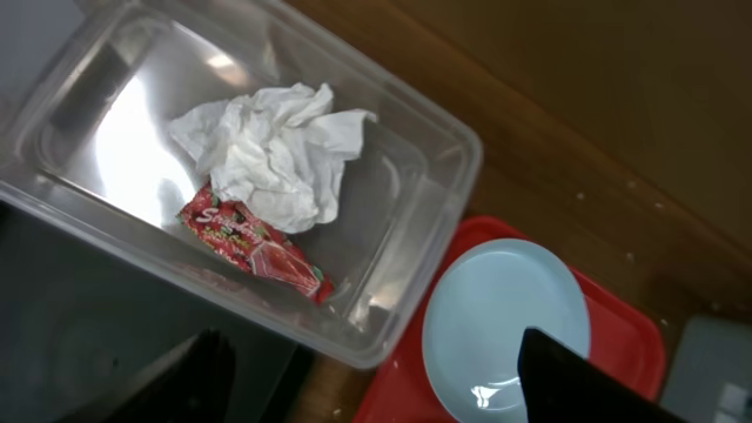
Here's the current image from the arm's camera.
### If someone wants the gripper to back off from the red-and-white wrapper, which way, left or right, should they move it in the camera's view?
A) left
B) right
B

### Suppose a robot drags the red-and-white wrapper a little to the left. Relative to the image, is that toward the centre or away from the centre?
A) away from the centre
B) toward the centre
A

### Compared with the left side of the image, does the right side show more or less of the plate @ 508,288?
A) more
B) less
A

